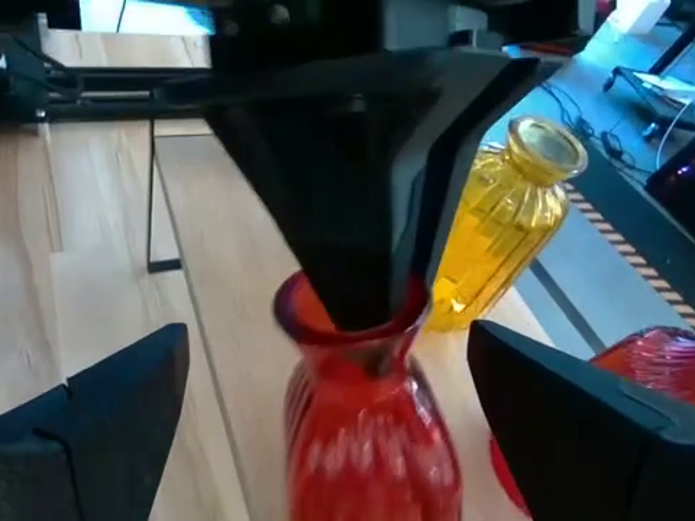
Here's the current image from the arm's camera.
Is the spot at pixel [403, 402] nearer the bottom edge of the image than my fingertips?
Yes.
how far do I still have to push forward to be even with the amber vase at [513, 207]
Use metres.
Roughly 0.099 m.
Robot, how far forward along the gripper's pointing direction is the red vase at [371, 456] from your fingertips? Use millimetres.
Roughly 5 mm.
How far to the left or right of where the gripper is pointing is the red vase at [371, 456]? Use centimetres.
Close to 1.3 cm to the right.
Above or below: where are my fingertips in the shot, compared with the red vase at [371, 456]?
The fingertips appear above the red vase at [371, 456] in the shot.
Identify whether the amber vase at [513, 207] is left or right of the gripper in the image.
Right for the amber vase at [513, 207].
